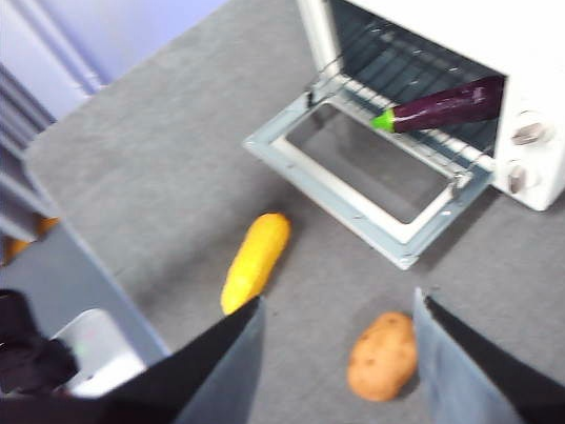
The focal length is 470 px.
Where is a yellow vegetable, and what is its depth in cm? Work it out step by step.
Position in the image: (257, 260)
Endpoints: (236, 255), (271, 273)
Size in the image = √((271 − 236)² + (273 − 255)²) = 39 px
Actual size ≈ 4.7 cm
Depth = focal length × actual size ÷ size in the image = 470 × 4.7 ÷ 39 = 56.6 cm
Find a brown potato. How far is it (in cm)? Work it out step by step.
Position in the image: (382, 355)
Endpoints: (381, 314), (381, 401)
Size in the image = 401 − 314 = 87 px
Actual size ≈ 8.4 cm
Depth = focal length × actual size ÷ size in the image = 470 × 8.4 ÷ 87 = 45.4 cm
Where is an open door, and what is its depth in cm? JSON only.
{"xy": [366, 188], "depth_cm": 62.5}
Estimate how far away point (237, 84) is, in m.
0.764
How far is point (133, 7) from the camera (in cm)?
137.5
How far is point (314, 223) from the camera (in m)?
0.611
